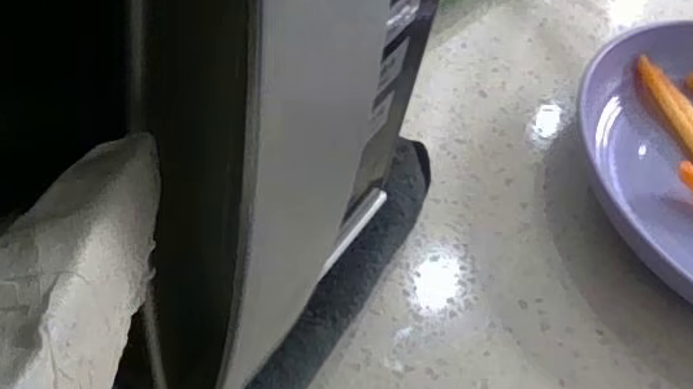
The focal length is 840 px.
1. Estimate the distance that separates the spot at pixel (155, 166) and the spot at pixel (462, 375).
A: 10.5 cm B: 20.4 cm
B
2. Need depth of the spot at pixel (527, 358) from the camera.
A: 31.8 cm B: 16.5 cm
A
3. Find the distance between the spot at pixel (487, 380) and the camera.
A: 16.8 cm B: 30.9 cm
B
4. depth of the spot at pixel (155, 166)
A: 13.2 cm B: 6.3 cm
A
5. Compute the depth of the spot at pixel (605, 200) in camera coordinates.
A: 96.3 cm B: 159.5 cm C: 58.1 cm D: 35.1 cm
D
